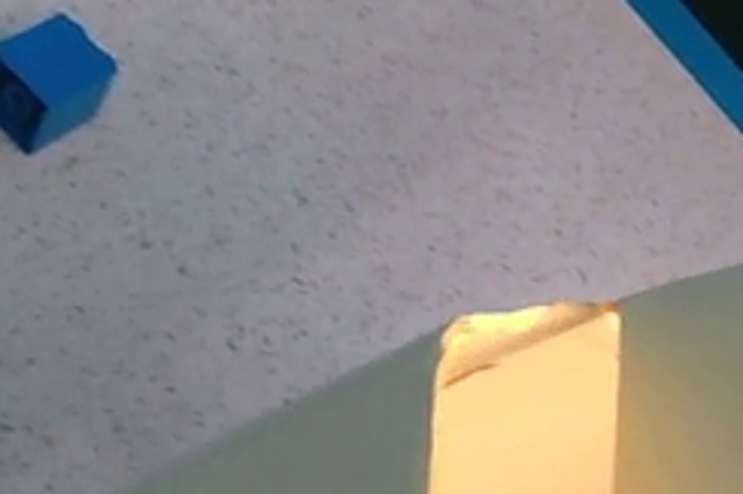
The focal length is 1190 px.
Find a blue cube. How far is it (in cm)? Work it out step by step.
Location: (43, 89)
Endpoints: (1, 124), (89, 36)
Size in pixels = √((89 − 1)² + (124 − 36)²) = 124 px
Real size ≈ 4.8 cm
Distance from the camera = focal length × real size ÷ size in pixels = 1190 × 4.8 ÷ 124 = 46.1 cm
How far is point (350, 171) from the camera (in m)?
0.54
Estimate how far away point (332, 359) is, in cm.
49.0
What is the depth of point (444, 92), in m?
0.60
